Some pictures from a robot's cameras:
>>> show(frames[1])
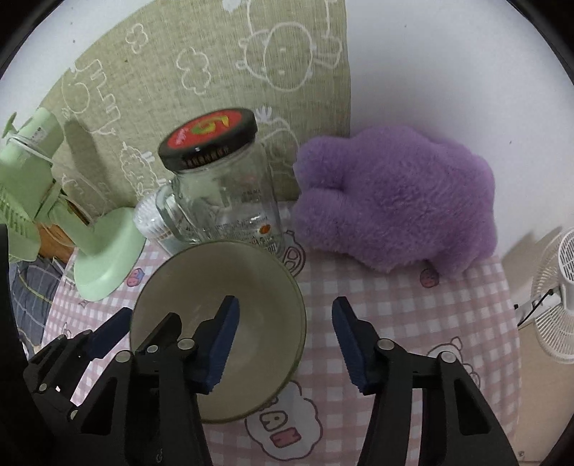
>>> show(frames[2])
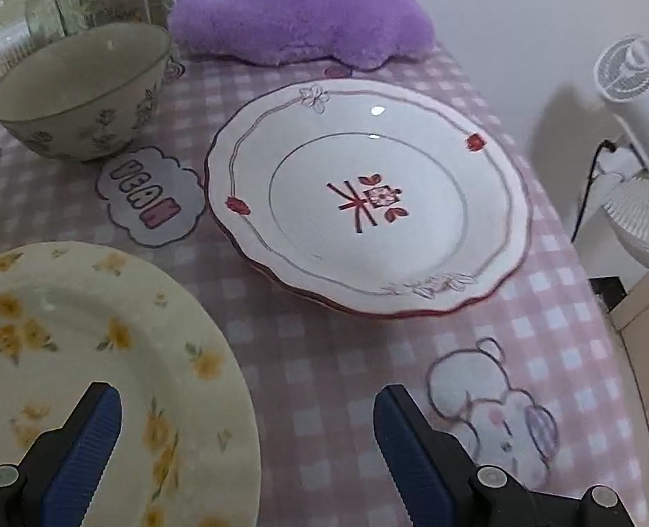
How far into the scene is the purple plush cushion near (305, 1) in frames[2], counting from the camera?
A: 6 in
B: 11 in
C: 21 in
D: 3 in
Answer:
B
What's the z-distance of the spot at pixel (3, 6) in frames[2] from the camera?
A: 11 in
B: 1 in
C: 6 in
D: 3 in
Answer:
A
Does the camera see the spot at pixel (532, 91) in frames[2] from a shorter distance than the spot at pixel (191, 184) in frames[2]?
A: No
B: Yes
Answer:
A
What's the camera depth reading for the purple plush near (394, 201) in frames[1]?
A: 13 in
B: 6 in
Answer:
B
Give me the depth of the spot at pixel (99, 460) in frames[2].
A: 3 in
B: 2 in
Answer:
A
